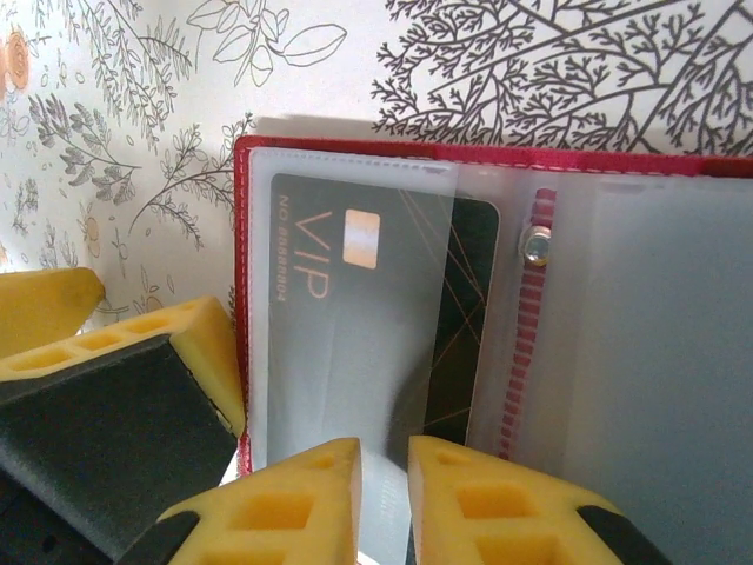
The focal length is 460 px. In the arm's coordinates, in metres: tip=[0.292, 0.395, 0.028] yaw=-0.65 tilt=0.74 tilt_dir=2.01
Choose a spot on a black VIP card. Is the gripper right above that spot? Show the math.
Black VIP card: at (378, 303)
Going straight down, the gripper lands at: (416, 437)
Gap right in the picture: about -0.009 m
Gap up in the picture: about 0.030 m
Picture right, in the arm's axes = (cos(yaw), sin(yaw)) = (cos(-0.65), sin(-0.65)) = (0.796, -0.605)
Picture up, in the arm's axes = (-sin(yaw), cos(yaw)) = (0.605, 0.796)
Move = gap right * picture right + gap up * picture up = -0.009 * (0.796, -0.605) + 0.030 * (0.605, 0.796) = (0.011, 0.029) m
Goal = tip + move = (0.292, 0.395) + (0.011, 0.029) = (0.303, 0.424) m
Length of the move = sqrt(0.011^2 + 0.029^2) = 0.031 m
Lined up (within 0.02 m)? 0.031 >= 0.02, so no
